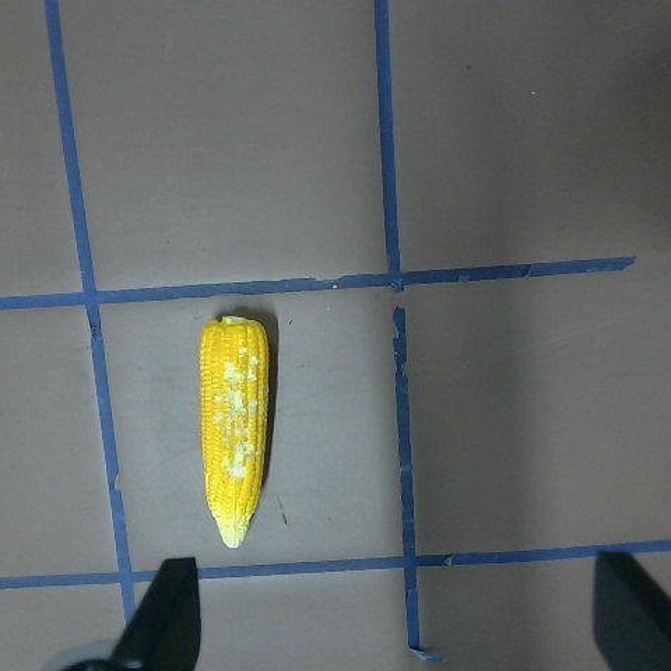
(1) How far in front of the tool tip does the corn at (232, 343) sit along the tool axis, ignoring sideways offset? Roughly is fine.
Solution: Roughly 12 inches
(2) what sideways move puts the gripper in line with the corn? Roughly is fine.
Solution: 4 inches left
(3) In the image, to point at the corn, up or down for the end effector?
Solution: Up
